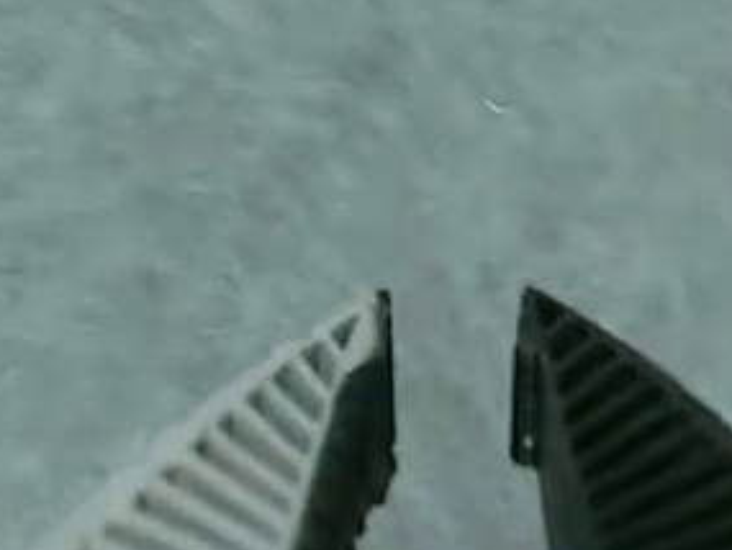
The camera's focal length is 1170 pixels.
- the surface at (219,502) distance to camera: 10.3 centimeters
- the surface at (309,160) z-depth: 30.7 centimeters
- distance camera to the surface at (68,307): 28.3 centimeters
